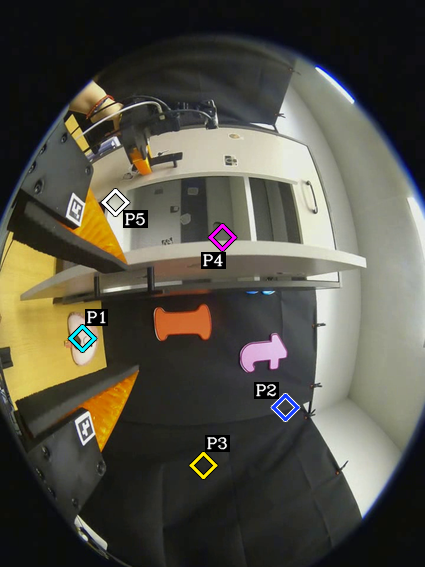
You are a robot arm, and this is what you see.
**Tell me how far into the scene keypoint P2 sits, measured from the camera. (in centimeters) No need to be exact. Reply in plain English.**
About 68cm.

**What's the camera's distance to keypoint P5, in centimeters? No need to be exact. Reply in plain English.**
Estimated at 45cm.

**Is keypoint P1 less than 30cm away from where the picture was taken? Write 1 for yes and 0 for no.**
0

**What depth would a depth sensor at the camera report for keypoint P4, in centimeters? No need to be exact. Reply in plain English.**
Its depth is about 64cm.

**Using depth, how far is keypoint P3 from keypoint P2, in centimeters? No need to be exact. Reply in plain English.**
Around 50cm.

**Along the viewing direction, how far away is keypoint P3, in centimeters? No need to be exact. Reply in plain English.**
47cm.

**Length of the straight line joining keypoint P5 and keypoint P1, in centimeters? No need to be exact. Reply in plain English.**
roughly 44cm

